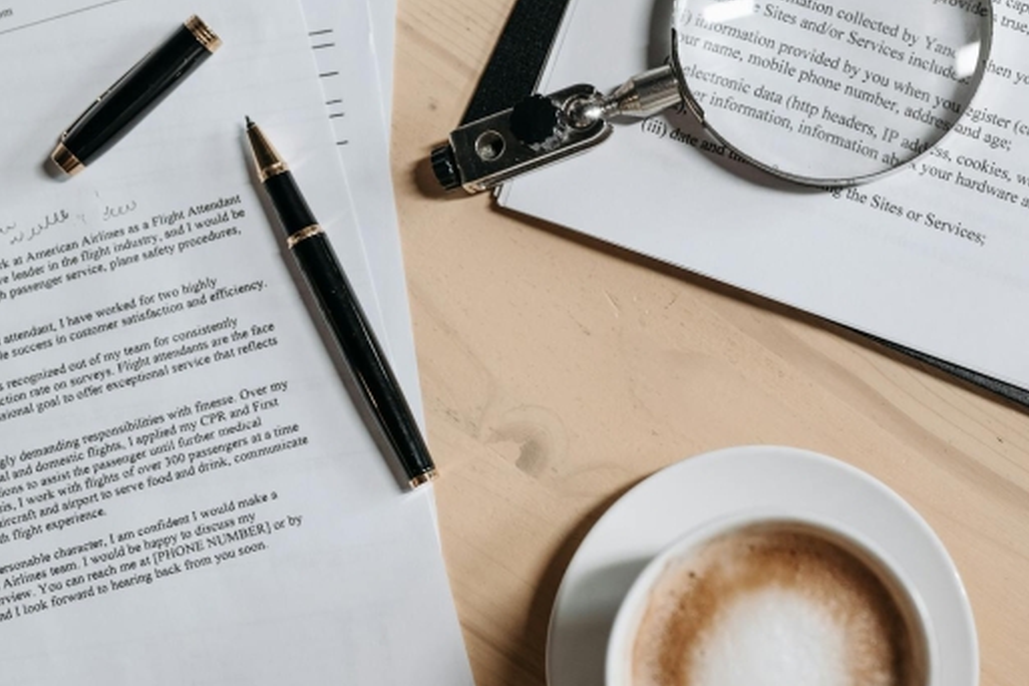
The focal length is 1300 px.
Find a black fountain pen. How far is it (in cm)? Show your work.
Pixel: (341, 311)
Edge pixels: (249, 119), (426, 480)
Size in pixels = sqrt((426 - 249)**2 + (480 - 119)**2) = 402 px
Actual size ~ 12.5 cm
Distance = focal length * actual size / size in pixels = 1300 * 12.5 / 402 = 40.4 cm
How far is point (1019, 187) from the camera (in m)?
0.405
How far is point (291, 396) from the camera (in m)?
0.414
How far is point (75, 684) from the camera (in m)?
0.416
